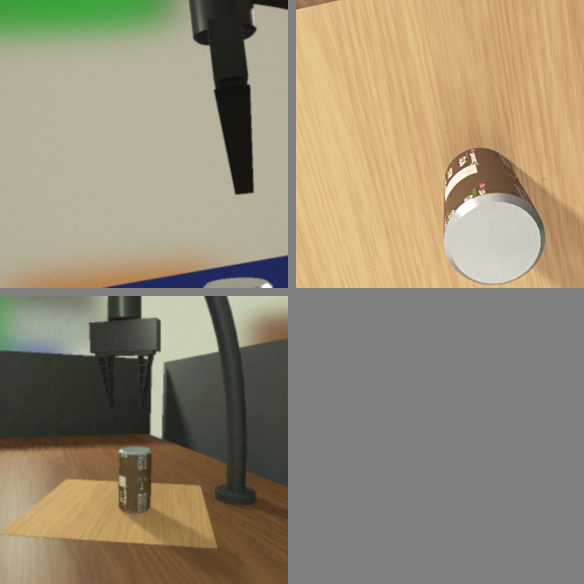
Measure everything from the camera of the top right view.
1. Order the surface at 331,88 and the can near 489,219 by distance to the camera: which is closest?
The can near 489,219
2. What's the z-distance of the surface at 387,231 from the camera?
370 mm
3. How much distance separates the camera from the surface at 500,160?
315 mm
4. Tell me how far into the scene the surface at 477,120 sits, measured from the camera.
343 mm
5. Work out how far the surface at 499,10 is from the camera's viewpoint.
320 mm
